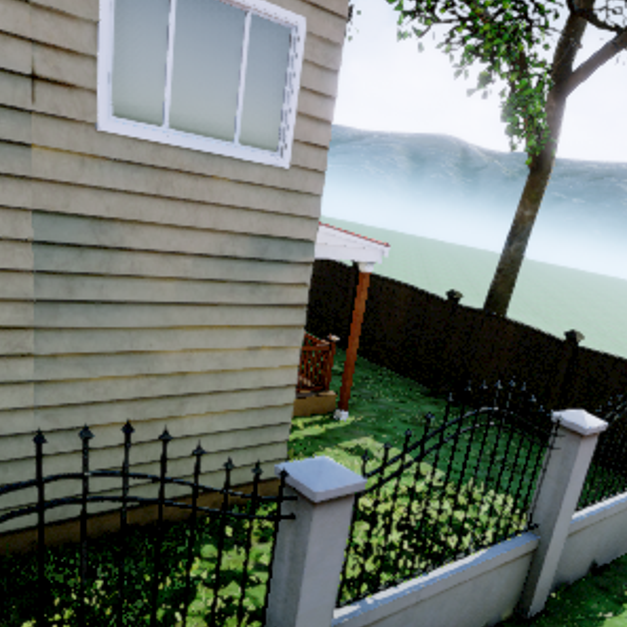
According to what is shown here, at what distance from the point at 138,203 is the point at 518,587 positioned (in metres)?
5.37

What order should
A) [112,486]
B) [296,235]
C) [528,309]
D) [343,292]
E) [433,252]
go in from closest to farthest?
[112,486], [296,235], [343,292], [528,309], [433,252]

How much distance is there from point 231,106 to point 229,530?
449 centimetres

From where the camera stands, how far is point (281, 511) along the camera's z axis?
4.43m

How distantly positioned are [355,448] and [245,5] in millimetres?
6419

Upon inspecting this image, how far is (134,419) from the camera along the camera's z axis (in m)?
7.33

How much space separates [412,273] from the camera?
37742 millimetres

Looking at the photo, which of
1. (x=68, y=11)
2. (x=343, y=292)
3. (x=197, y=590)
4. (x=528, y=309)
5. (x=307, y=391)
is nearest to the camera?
(x=68, y=11)

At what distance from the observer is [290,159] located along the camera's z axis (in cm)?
777

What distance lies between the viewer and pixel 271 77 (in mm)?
7498

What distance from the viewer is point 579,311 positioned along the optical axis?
1386 inches

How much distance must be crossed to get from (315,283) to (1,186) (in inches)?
486

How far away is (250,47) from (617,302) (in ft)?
135

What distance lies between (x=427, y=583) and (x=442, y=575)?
0.23 metres

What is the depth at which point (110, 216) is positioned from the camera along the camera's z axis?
6.76m

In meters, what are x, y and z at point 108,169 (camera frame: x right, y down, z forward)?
(-1.71, -1.15, 6.68)

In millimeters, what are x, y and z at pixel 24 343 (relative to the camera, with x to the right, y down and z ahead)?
(-2488, 347, 6542)

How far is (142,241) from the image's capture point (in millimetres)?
6995

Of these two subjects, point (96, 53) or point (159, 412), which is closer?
point (96, 53)

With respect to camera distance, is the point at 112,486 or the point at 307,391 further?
the point at 307,391

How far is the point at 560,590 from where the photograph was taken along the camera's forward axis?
724 cm

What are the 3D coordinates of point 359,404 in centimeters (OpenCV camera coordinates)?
(96, 185, 1328)

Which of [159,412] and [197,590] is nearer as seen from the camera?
[197,590]
